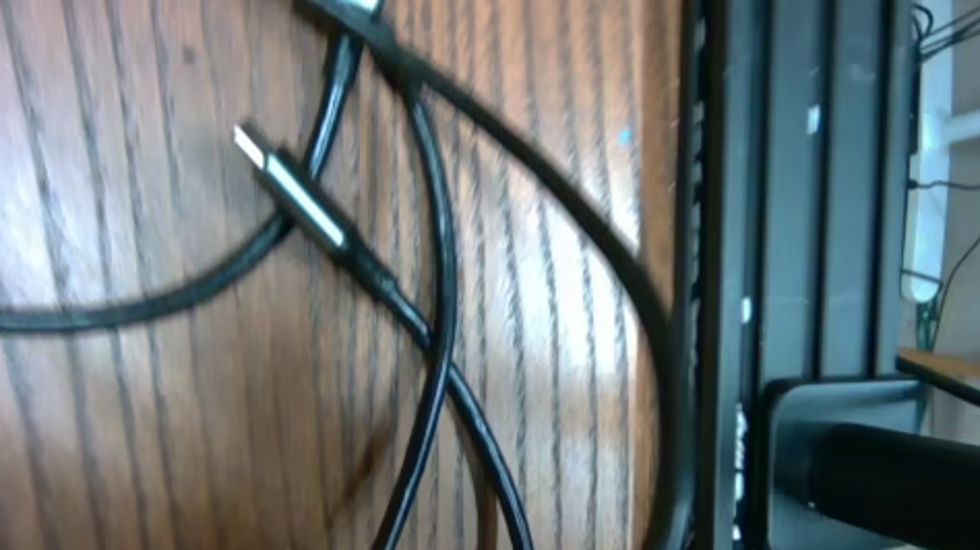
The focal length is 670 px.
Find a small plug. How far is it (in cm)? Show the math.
Pixel: (298, 195)
Edges: (238, 125), (342, 245)
Apparent span = sqrt((342 - 238)^2 + (245 - 125)^2) = 159 px
Actual span: about 3.1 cm
Distance = focal length * actual span / apparent span = 670 * 3.1 / 159 = 13.1 cm
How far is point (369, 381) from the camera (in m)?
0.151
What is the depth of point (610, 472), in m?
0.176
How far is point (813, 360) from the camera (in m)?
0.184
